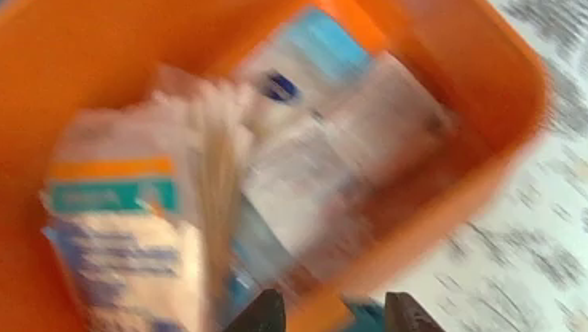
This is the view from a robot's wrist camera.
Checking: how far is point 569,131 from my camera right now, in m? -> From the lens, point 569,131 is about 0.328 meters away.
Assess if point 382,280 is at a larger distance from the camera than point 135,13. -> Nope
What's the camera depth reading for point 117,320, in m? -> Point 117,320 has a depth from the camera of 0.299 meters.
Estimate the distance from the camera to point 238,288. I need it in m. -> The scene depth at point 238,288 is 0.315 meters.
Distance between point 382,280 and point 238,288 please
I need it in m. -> Point 382,280 and point 238,288 sit about 0.100 meters from each other.
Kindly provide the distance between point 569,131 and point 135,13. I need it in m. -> Measured point to point, point 569,131 and point 135,13 are 0.207 meters apart.
